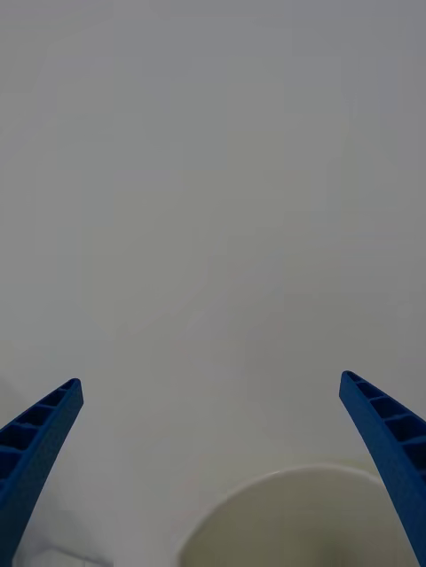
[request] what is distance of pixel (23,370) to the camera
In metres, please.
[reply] Around 0.576m
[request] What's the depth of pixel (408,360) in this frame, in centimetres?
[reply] Around 27.5cm
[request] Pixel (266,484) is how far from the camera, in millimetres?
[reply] Around 340mm
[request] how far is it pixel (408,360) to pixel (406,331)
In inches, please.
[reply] Around 0.9in
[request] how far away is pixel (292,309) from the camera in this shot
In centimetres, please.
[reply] Around 31.3cm
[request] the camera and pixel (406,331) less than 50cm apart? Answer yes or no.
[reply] Yes
